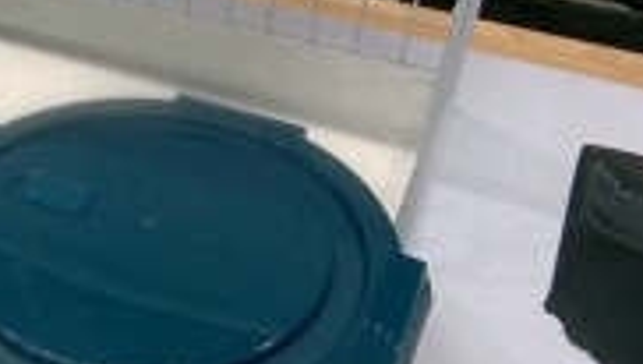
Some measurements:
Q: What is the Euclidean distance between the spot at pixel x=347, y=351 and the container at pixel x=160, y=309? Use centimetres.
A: It's about 5 cm.
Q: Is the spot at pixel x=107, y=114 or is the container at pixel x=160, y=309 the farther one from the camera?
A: The spot at pixel x=107, y=114 lies farther out.
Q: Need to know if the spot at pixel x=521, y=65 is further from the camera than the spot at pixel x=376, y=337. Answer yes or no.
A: Yes.
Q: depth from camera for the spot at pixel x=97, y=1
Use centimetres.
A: It's 46 cm away.
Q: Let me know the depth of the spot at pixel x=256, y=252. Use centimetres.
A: Its depth is about 22 cm.
